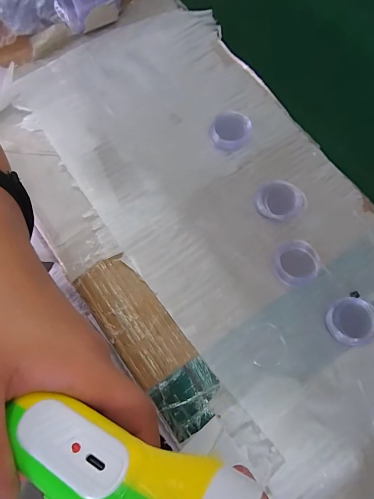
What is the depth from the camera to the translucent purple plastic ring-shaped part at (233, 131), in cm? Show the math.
Edges: (209, 131), (251, 131)
Actual span parallel to the image plane ≈ 5.1 cm
Span in the image = 251 − 209 = 42 px
Focal length ≈ 310 px
Depth = focal length × actual span / span in the image = 310 × 5.1 / 42 = 37.6 cm
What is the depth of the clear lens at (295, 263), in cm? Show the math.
Edges: (274, 263), (321, 263)
Actual span parallel to the image plane ≈ 5.0 cm
Span in the image = 321 − 274 = 47 px
Depth = focal length × actual span / span in the image = 310 × 5.0 / 47 = 33.0 cm
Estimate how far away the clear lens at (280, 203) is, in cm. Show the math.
Edges: (255, 200), (306, 200)
Actual span parallel to the image plane ≈ 5.8 cm
Span in the image = 306 − 255 = 51 px
Depth = focal length × actual span / span in the image = 310 × 5.8 / 51 = 35.3 cm
